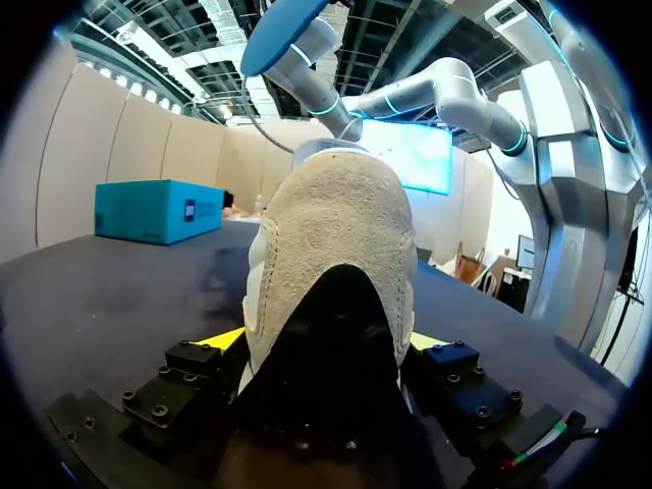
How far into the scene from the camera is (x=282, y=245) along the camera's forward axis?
0.082 m

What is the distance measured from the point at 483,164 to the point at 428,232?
4.617 feet

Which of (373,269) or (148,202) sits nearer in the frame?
(373,269)

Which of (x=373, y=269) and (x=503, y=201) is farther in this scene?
(x=503, y=201)

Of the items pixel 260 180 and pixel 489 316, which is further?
pixel 260 180

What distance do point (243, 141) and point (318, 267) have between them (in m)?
2.842

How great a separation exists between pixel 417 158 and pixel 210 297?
6.671 ft

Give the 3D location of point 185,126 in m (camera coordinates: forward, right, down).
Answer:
(1.865, -1.643, -1.463)

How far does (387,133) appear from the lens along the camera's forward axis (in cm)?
178.0

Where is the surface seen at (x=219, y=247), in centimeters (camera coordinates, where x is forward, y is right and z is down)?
(44.1, -23.3, -0.6)

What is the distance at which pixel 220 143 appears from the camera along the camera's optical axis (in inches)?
93.69

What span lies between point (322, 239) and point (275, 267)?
0.021 meters

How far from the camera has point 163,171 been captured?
6.016 feet

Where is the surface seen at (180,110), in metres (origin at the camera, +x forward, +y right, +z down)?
(3.933, -3.863, -3.757)

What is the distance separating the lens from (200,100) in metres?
3.990

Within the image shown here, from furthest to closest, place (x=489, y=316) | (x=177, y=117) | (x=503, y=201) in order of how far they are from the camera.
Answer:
(x=503, y=201)
(x=177, y=117)
(x=489, y=316)

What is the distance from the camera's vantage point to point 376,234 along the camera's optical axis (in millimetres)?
81

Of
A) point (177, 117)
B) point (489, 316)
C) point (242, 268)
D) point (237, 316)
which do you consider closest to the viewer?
point (237, 316)

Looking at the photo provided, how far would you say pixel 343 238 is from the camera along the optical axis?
79 millimetres

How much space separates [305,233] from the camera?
0.081 m

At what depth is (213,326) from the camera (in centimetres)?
15.8

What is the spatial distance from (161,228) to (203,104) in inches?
241.96

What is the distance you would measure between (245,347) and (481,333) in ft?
0.785
